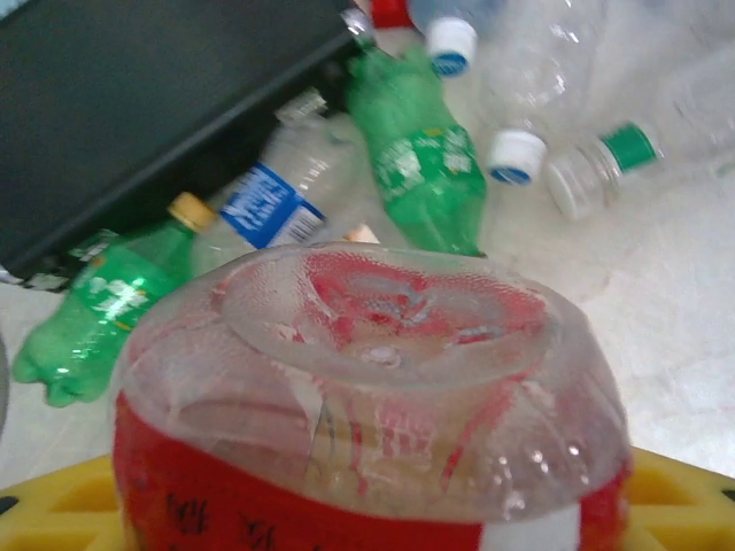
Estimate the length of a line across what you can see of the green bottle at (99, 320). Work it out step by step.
Real size ≈ 15.2 cm
Endpoints: (47, 388), (194, 198)
Size in the image = √((194 − 47)² + (388 − 198)²) = 240 px
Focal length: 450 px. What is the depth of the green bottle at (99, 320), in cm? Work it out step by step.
Depth = focal length × real size ÷ size in the image = 450 × 15.2 ÷ 240 = 28.5 cm
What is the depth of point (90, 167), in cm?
29.5
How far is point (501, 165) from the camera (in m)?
0.259
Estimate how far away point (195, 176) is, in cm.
30.5
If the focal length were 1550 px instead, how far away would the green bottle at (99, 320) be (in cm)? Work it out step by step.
Depth = focal length × real size ÷ size in the image = 1550 × 15.2 ÷ 240 = 98.2 cm
